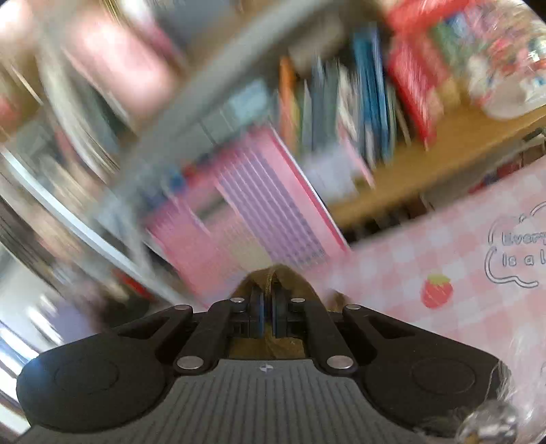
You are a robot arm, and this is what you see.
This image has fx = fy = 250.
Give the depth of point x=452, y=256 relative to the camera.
22.7 cm
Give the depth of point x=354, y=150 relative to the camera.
32.0 cm
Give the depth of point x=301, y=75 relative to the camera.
31.1 cm
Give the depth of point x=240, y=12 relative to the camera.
18.5 cm
